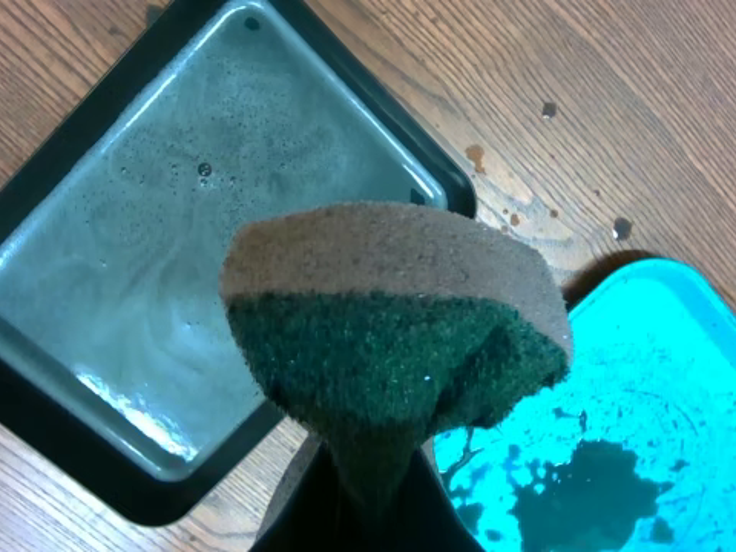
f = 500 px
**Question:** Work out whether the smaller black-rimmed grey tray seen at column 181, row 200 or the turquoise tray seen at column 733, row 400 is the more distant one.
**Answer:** The turquoise tray.

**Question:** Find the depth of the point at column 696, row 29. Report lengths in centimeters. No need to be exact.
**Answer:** 30cm.

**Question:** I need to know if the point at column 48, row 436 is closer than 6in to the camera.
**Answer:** No.

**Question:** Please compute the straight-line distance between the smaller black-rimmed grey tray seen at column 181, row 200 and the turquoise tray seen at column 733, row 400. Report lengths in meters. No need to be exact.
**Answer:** 0.39m.

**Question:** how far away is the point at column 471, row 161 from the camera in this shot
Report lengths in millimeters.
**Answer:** 302mm.

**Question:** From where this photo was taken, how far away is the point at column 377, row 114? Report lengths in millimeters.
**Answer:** 283mm.

